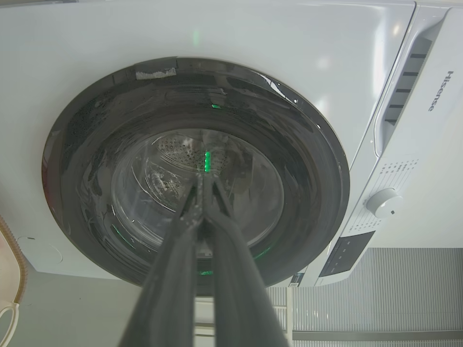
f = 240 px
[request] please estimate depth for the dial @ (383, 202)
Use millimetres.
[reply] 439
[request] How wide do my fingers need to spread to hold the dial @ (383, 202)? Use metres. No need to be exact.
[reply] 0.06
